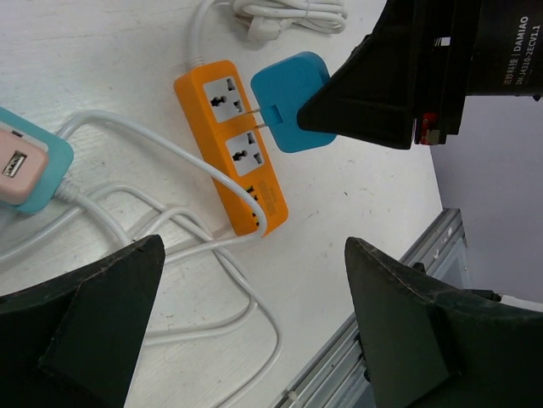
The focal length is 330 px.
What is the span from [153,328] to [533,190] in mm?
659

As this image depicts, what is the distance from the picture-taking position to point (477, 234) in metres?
0.69

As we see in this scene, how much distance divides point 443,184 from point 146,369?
0.65 m

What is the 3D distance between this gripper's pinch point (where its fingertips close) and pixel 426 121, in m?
0.12

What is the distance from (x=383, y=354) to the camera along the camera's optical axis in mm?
101

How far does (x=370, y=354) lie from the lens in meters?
0.12

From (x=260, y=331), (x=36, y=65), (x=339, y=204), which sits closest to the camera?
(x=36, y=65)

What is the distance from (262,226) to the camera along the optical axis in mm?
294

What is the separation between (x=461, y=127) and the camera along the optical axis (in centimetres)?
60.8

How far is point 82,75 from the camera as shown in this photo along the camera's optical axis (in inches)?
9.57

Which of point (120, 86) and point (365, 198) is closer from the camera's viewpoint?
point (120, 86)

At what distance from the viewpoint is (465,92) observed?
0.532 feet

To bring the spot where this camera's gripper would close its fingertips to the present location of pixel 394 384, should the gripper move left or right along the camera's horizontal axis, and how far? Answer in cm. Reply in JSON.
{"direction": "right", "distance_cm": 4.2}

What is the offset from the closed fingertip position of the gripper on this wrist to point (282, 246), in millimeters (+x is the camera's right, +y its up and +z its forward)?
(25, -26, 221)

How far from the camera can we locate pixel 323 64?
0.22 meters

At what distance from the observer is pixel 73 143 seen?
0.784 feet

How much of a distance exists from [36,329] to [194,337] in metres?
0.24

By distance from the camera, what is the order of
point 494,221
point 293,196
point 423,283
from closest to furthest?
point 423,283 → point 293,196 → point 494,221

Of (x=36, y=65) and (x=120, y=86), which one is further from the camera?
(x=120, y=86)

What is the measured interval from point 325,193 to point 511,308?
351 millimetres

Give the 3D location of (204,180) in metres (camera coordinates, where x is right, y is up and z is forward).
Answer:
(-0.056, 0.024, 0.308)

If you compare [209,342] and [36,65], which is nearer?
[36,65]

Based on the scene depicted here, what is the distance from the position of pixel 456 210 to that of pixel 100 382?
2.414 feet

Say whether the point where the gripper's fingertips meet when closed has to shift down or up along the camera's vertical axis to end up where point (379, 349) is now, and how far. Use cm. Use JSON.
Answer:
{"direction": "down", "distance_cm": 2.8}

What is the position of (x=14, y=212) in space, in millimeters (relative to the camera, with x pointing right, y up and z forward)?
(-164, -3, 215)

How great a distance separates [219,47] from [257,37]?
39 millimetres

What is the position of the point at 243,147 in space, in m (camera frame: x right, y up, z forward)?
(-0.019, 0.053, 0.299)
